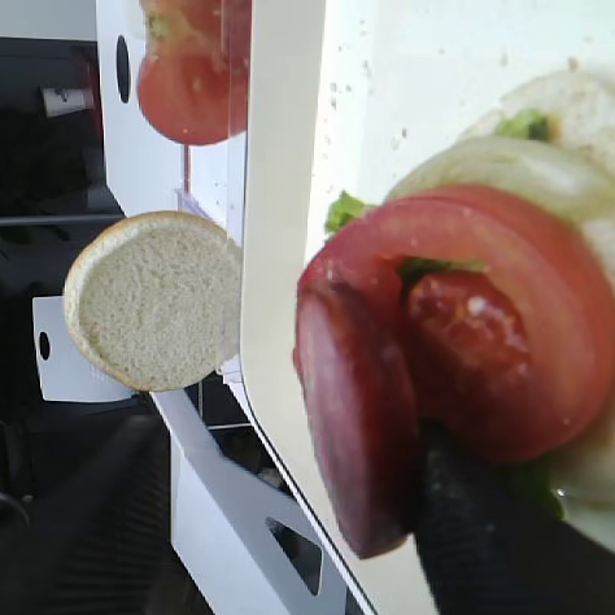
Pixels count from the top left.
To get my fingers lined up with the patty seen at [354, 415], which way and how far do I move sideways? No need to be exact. Right: 11 mm
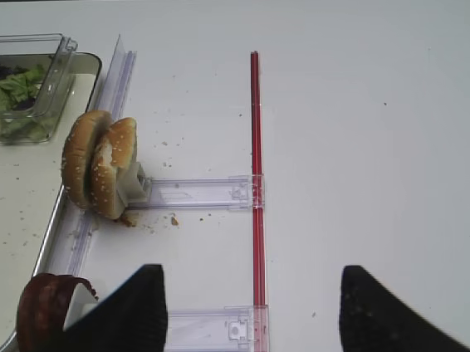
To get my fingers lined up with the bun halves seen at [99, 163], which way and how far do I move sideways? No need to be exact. Left: 124 mm
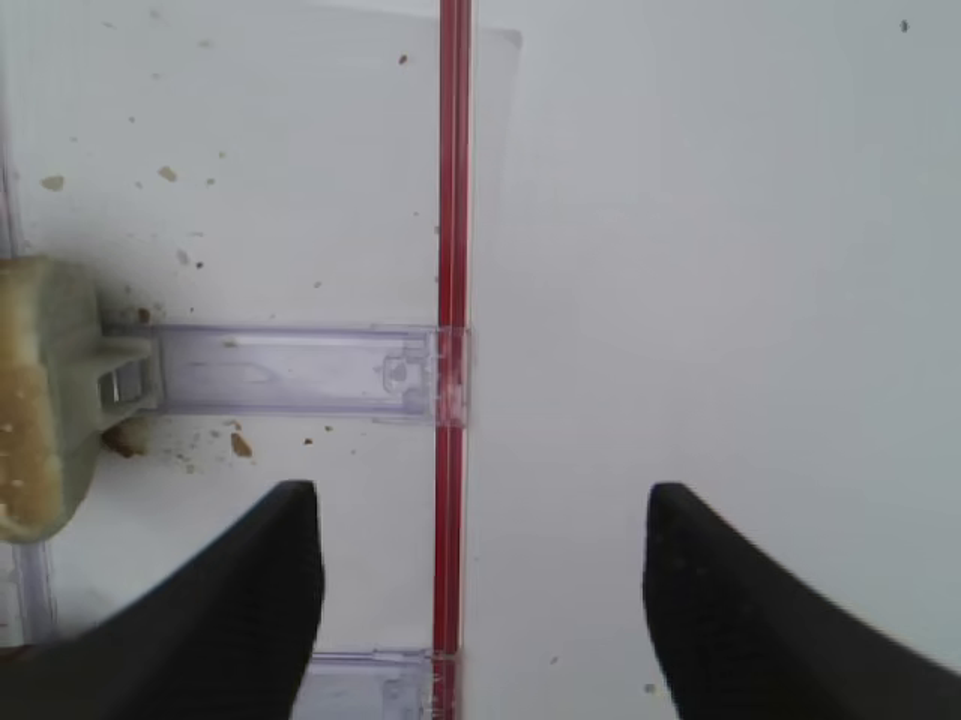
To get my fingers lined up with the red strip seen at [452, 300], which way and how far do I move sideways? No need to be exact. Left: 11 mm
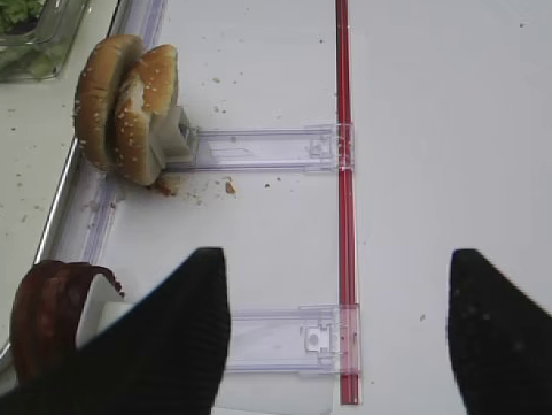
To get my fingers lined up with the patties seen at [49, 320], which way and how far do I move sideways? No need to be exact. Left: 140 mm
